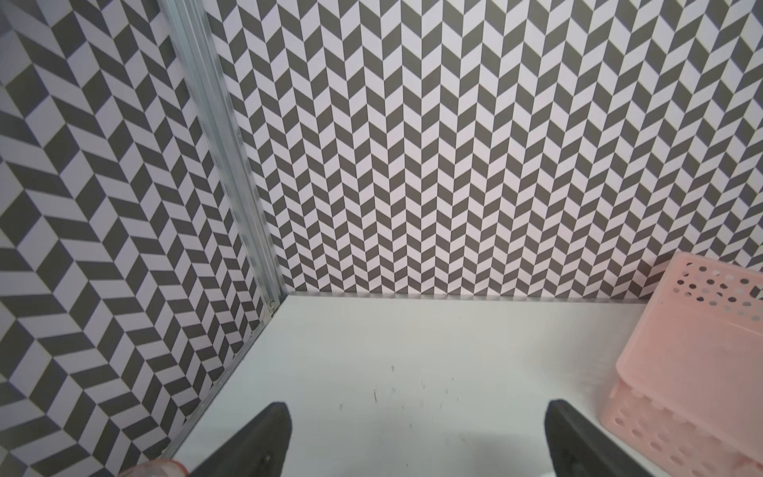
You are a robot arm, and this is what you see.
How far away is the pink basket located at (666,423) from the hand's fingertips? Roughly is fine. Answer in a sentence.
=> The separation between the fingertips and the pink basket located at (666,423) measures 0.27 metres.
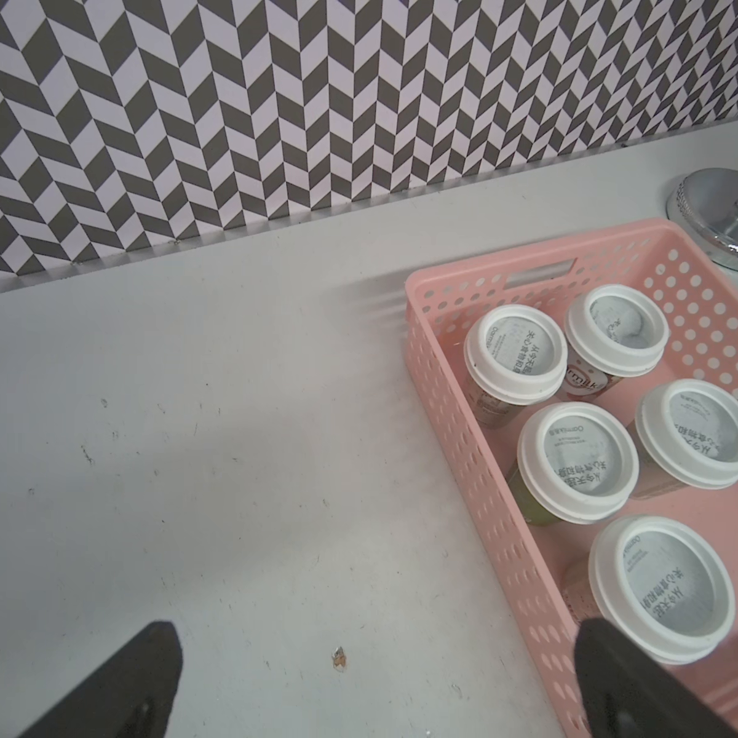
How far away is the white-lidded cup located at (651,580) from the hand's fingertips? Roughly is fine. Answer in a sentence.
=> The separation between the fingertips and the white-lidded cup located at (651,580) measures 0.22 metres.
